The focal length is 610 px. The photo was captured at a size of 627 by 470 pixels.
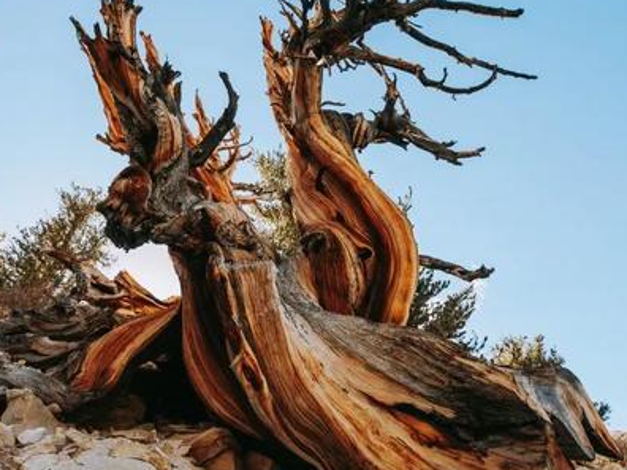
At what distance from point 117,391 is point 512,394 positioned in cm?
207

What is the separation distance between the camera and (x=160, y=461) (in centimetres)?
247

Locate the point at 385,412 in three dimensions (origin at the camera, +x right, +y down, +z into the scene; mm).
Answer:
(317, 781, 2727)

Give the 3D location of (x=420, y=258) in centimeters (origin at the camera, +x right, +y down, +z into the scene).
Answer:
(78, 17, 447)

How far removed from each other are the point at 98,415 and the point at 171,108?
178 cm

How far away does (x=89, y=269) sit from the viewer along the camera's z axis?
4.52 m

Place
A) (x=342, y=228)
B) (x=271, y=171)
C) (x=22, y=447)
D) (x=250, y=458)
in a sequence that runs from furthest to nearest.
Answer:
(x=271, y=171), (x=342, y=228), (x=250, y=458), (x=22, y=447)

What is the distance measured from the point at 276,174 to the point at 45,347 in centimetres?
669

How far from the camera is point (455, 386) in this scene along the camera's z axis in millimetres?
2719

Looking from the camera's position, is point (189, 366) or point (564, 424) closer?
point (564, 424)

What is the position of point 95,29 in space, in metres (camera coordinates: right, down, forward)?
(-1.22, -1.15, 3.36)

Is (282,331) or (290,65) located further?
(290,65)

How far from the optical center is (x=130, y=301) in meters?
4.40

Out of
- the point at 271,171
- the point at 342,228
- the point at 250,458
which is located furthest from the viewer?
the point at 271,171

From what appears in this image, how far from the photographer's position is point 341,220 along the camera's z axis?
431cm

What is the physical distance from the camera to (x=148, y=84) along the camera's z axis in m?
3.52

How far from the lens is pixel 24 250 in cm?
990

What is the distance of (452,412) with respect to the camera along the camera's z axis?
2.67 metres

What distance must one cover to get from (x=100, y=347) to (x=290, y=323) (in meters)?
1.23

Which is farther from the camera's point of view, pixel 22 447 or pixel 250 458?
pixel 250 458

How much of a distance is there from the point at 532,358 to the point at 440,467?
7.00 meters

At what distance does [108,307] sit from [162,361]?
89 cm

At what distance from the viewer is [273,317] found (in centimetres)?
279
